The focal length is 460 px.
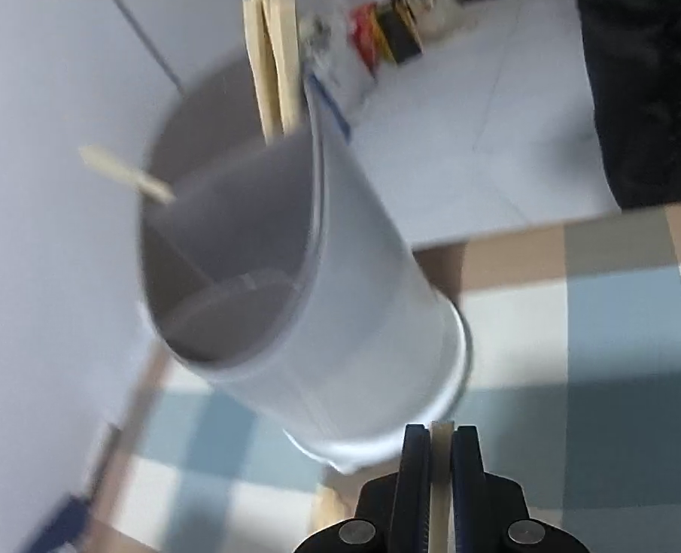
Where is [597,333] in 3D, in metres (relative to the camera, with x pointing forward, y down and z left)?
(0.196, 0.026, -0.122)

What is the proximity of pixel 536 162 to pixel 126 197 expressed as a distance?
99.1cm

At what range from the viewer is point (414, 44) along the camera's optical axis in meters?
1.655

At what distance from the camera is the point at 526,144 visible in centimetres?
99.5

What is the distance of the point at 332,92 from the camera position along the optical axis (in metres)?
1.389

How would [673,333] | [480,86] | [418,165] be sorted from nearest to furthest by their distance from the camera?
[673,333], [418,165], [480,86]

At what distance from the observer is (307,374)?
6.75 inches

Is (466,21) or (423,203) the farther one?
(466,21)

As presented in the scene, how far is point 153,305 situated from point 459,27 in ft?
6.126

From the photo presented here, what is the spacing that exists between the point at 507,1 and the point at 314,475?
2173 millimetres

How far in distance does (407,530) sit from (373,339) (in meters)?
0.110

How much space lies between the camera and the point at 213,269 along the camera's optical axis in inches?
9.19

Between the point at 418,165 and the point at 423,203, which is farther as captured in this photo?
the point at 418,165

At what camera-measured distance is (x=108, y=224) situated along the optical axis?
1.055 metres

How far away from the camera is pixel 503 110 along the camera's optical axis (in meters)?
1.137

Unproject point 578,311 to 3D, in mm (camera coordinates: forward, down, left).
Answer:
(210, 17, -118)

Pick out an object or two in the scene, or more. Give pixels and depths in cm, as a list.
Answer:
- divided holder [308,293]: 15.5 cm

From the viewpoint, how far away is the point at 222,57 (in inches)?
53.37
